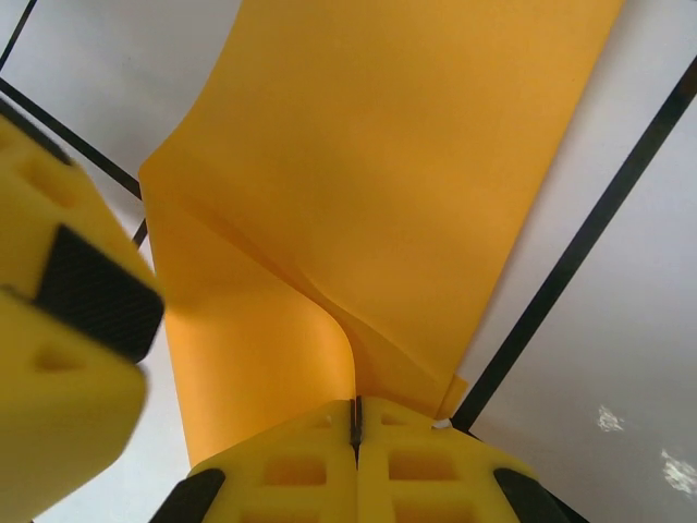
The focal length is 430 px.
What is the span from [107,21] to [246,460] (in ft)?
0.488

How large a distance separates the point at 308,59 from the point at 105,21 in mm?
82

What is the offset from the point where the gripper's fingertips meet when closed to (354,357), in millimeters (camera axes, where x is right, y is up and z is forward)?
(-1, 14, 3)

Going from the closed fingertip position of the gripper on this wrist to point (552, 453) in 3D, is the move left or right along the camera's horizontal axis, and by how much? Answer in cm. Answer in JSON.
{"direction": "right", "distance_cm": 3.7}

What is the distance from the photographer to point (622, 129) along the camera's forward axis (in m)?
0.085

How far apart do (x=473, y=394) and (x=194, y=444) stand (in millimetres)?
70

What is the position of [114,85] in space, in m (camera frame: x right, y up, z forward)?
(-0.075, 0.058, 0.136)

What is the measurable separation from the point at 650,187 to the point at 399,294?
53 millimetres

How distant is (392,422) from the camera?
0.080 metres

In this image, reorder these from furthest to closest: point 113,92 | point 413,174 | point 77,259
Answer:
point 113,92
point 413,174
point 77,259

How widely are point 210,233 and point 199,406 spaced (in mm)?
44

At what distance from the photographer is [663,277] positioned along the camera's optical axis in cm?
7.9

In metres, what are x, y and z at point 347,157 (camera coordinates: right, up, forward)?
(0.000, 0.026, 0.103)

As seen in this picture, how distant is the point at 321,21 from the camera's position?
0.111 m

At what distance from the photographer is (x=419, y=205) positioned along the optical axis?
9.6 centimetres

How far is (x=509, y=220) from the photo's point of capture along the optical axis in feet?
0.294

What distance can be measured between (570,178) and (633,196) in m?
0.012

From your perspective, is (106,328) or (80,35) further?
(80,35)

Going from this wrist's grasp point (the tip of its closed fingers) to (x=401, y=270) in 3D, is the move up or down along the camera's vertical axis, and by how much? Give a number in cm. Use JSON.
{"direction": "up", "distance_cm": 3.3}

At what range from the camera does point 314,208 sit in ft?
0.343

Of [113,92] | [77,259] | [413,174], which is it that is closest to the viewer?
[77,259]

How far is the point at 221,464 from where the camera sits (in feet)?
0.215

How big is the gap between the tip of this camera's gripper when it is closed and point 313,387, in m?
0.013

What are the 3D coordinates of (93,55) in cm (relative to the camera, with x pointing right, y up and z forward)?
(-8.5, 7.0, 14.2)

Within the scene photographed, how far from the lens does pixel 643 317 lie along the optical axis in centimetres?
8.0

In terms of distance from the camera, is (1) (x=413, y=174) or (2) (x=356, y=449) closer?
(2) (x=356, y=449)
